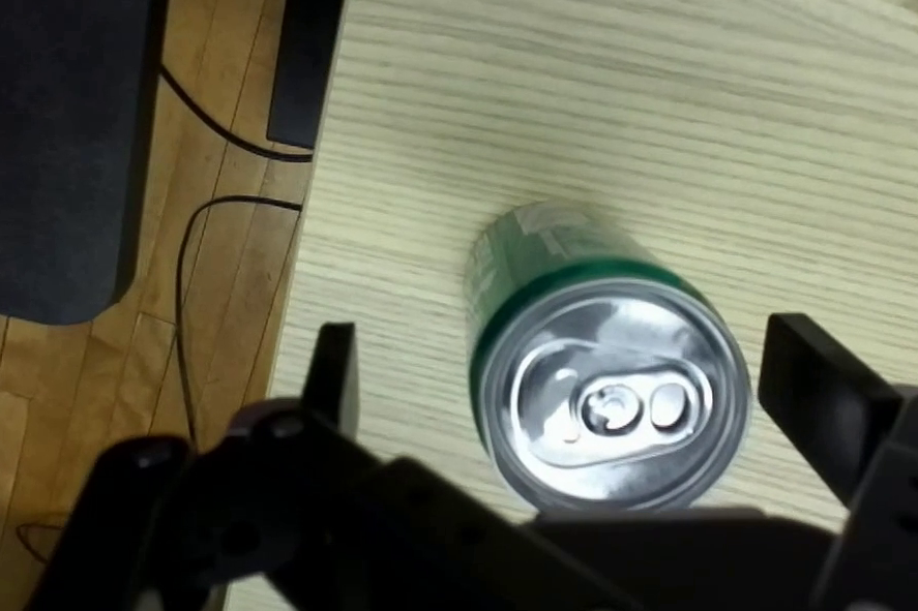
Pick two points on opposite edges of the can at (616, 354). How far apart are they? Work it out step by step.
Real size: about 5.4 cm
Edge pixels: (470, 362), (738, 348)
Size in the image = sqrt((738 - 470)^2 + (362 - 348)^2) = 268 px
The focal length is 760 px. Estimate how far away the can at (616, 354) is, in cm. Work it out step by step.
Depth = focal length * real size / size in the image = 760 * 5.4 / 268 = 15.3 cm
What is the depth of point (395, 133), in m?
0.247
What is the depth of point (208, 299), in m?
1.062
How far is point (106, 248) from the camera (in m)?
0.241
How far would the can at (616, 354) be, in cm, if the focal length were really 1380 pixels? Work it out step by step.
Depth = focal length * real size / size in the image = 1380 * 5.4 / 268 = 27.8 cm
